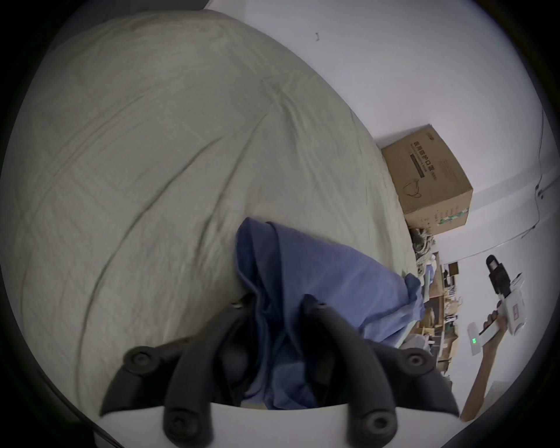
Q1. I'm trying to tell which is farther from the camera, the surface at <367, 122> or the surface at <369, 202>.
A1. The surface at <367, 122>.

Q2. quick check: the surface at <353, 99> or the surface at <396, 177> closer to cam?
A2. The surface at <353, 99>.

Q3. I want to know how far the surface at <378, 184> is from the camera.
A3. 415 mm.

